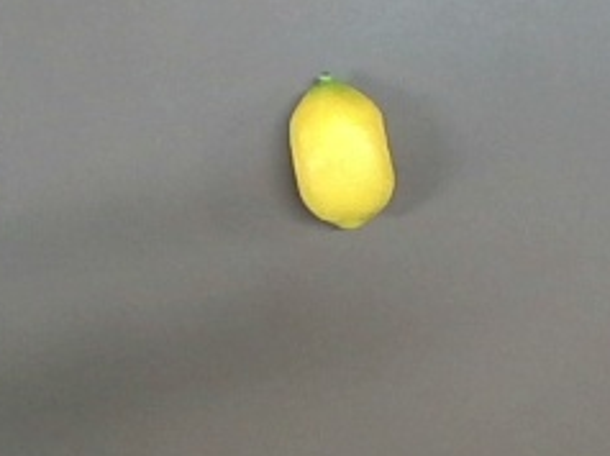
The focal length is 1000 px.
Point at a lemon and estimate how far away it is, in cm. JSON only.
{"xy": [339, 142], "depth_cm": 56.9}
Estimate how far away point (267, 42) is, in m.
0.62
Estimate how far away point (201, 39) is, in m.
0.62
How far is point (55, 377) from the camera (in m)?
0.64
